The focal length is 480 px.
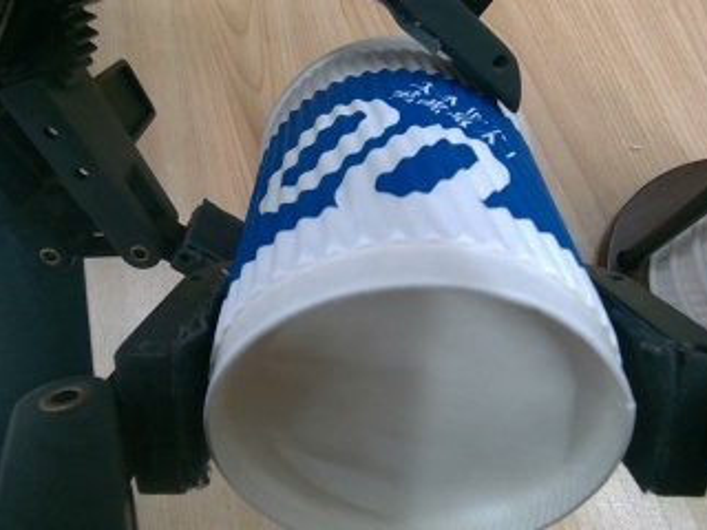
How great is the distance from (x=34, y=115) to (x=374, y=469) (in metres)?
0.096

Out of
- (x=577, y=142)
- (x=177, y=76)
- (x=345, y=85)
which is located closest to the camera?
(x=345, y=85)

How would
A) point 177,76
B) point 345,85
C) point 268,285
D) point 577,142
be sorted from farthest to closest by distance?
1. point 177,76
2. point 577,142
3. point 345,85
4. point 268,285

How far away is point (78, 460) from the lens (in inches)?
2.09

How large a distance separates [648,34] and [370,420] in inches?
9.88

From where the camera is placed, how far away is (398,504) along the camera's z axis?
0.232 feet

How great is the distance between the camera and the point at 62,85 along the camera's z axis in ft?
0.326

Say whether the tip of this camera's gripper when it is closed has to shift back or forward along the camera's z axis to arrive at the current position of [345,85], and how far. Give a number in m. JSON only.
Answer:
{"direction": "back", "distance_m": 0.025}

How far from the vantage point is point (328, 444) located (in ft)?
0.223

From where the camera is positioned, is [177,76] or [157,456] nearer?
[157,456]

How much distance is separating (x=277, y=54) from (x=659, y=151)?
189 mm

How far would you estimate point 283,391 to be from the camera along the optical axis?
6.5 cm

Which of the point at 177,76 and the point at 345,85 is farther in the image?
the point at 177,76

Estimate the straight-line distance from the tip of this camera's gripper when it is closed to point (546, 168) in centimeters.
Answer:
13.4

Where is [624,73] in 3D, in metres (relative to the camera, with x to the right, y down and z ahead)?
(0.127, -0.090, 0.222)

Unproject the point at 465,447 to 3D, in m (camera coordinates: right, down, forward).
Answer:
(0.016, 0.026, 0.067)

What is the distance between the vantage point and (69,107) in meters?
0.101

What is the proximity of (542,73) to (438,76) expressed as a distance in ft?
0.546

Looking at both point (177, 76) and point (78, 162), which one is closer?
point (78, 162)

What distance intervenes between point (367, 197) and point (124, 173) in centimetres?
7.8

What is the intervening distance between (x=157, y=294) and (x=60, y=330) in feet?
0.314

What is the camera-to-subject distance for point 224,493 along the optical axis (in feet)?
0.611

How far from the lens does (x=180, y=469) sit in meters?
0.068

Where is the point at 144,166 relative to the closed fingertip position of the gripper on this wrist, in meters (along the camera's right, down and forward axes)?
(-0.065, -0.032, 0.013)

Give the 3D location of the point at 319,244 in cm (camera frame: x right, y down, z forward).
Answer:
(-0.4, -0.3, 6.0)

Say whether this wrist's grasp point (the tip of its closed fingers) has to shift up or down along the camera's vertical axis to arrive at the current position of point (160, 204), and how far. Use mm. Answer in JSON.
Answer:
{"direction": "up", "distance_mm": 22}

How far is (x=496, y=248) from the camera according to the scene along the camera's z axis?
0.057 meters
